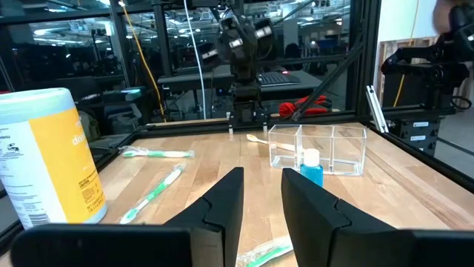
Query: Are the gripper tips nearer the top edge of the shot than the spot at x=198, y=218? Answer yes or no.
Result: Yes.
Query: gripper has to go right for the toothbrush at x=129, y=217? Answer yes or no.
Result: No.
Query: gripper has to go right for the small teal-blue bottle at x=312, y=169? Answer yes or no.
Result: Yes.
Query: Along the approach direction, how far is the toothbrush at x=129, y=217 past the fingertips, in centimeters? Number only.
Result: 21.6
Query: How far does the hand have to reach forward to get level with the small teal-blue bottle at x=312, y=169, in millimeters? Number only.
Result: 230
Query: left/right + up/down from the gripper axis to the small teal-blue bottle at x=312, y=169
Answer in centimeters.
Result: 10.0 to the right, then 11.7 down
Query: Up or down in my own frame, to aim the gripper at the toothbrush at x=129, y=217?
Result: down
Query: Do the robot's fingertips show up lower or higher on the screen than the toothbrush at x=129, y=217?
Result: Higher.
